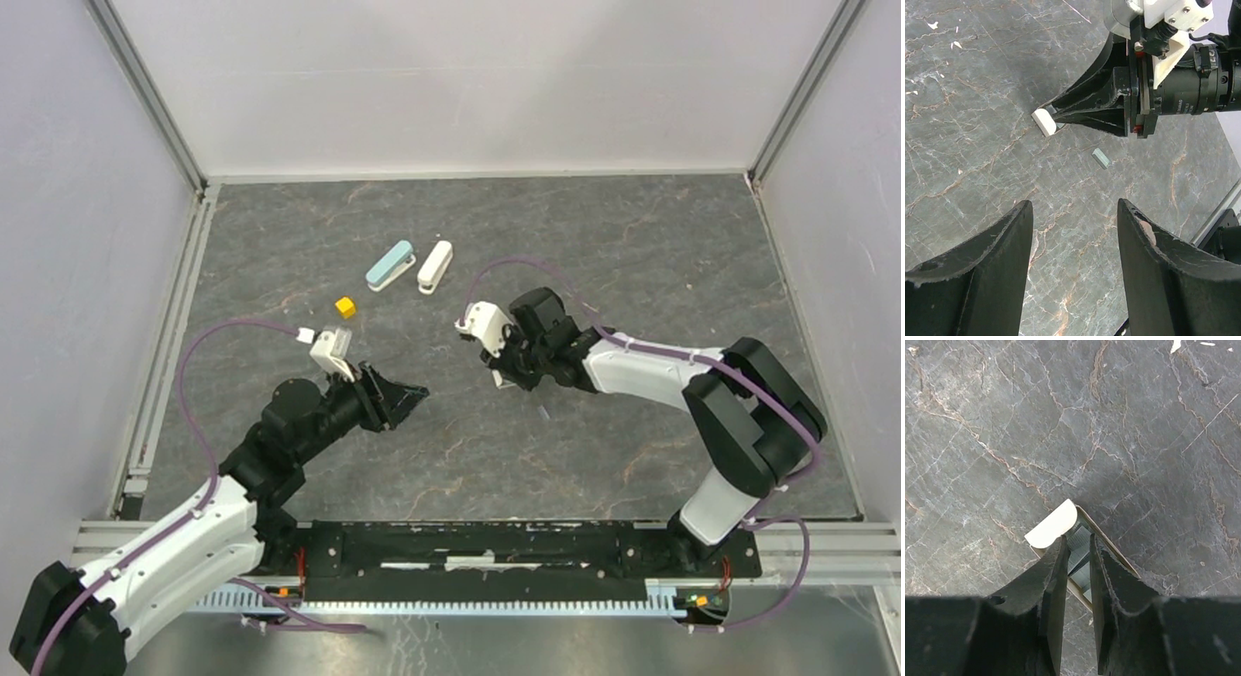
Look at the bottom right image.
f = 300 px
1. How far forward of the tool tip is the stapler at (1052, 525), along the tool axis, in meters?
0.007 m forward.
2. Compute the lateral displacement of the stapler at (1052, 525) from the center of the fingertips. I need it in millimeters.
Roughly 13 mm to the left for the stapler at (1052, 525).
